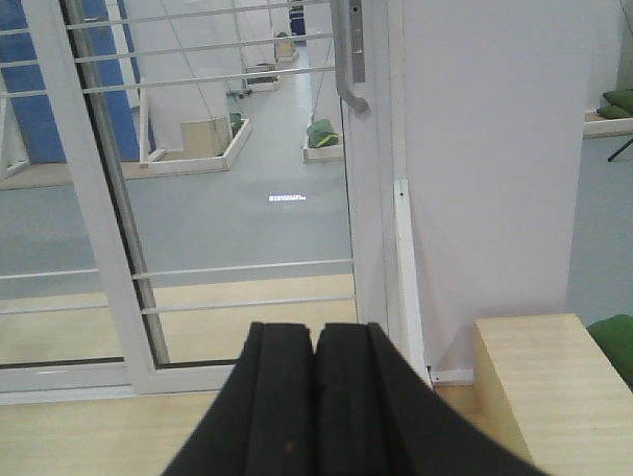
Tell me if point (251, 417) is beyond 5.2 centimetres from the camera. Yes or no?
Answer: Yes
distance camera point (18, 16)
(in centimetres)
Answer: 111.0
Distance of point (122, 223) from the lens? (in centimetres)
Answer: 129.2
